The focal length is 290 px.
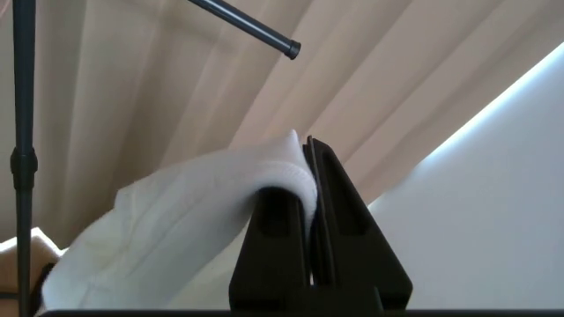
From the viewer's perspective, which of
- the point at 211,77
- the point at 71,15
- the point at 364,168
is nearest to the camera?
the point at 71,15

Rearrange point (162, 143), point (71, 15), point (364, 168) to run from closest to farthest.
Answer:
point (71, 15)
point (162, 143)
point (364, 168)

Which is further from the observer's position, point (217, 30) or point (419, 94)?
point (419, 94)

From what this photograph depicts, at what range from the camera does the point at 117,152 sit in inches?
36.09

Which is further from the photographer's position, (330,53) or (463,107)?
(463,107)

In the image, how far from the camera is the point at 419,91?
815mm

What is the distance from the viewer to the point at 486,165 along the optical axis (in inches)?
33.60

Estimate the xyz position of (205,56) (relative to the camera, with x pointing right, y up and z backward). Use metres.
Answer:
(-0.177, 0.246, -0.683)

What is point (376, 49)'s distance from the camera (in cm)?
70.6

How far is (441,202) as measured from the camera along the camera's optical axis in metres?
0.94

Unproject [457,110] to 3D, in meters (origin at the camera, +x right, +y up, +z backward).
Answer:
(0.555, 0.152, -0.884)

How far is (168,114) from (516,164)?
98.1cm

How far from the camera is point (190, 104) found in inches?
30.27

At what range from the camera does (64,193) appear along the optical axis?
2.988 ft

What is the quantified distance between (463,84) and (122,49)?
0.91 metres

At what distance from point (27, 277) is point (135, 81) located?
584 mm

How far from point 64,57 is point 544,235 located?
3.984ft

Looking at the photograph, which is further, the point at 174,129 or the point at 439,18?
the point at 174,129

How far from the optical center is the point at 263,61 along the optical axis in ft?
2.32

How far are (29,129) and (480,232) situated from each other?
3.507 ft

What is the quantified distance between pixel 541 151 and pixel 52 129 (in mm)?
1317

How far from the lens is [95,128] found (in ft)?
2.57

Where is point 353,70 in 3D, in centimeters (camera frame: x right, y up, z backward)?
(19.2, 23.2, -74.2)
